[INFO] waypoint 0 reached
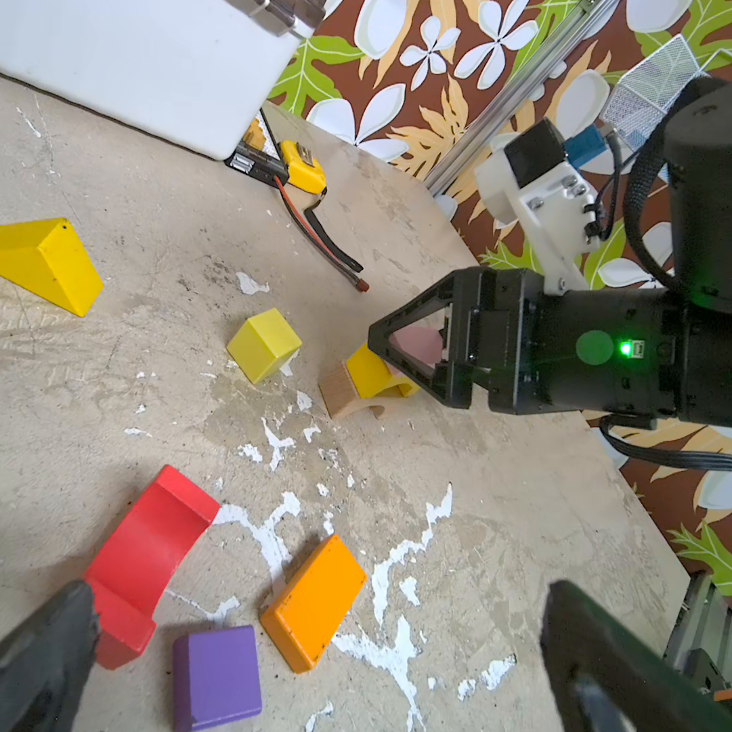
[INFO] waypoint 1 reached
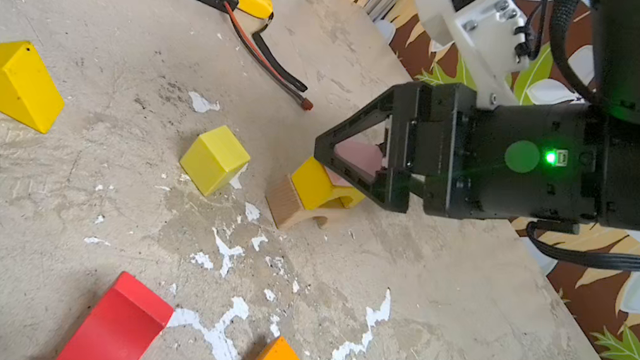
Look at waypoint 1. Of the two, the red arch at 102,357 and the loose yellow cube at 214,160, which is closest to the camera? The red arch
